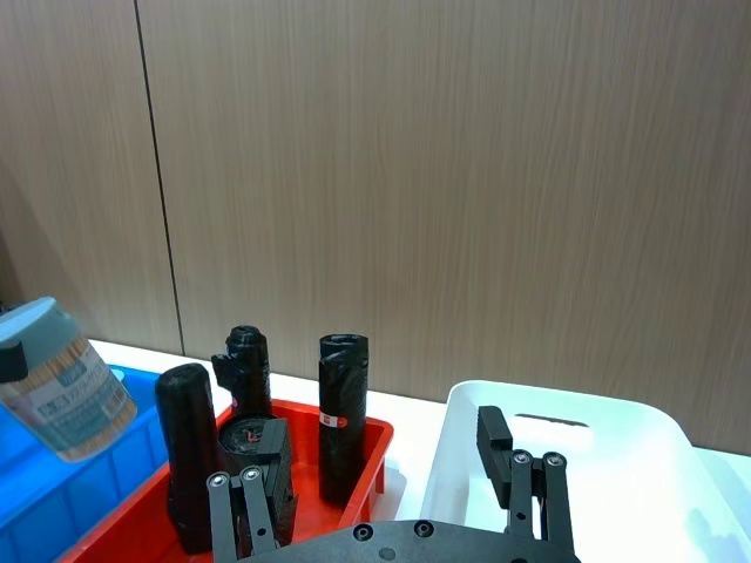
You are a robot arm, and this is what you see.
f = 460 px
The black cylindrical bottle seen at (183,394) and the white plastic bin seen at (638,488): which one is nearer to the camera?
black cylindrical bottle
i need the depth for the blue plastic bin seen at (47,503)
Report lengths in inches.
14.6
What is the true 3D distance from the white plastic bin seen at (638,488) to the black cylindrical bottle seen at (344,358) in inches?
11.6
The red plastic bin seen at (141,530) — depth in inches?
14.5
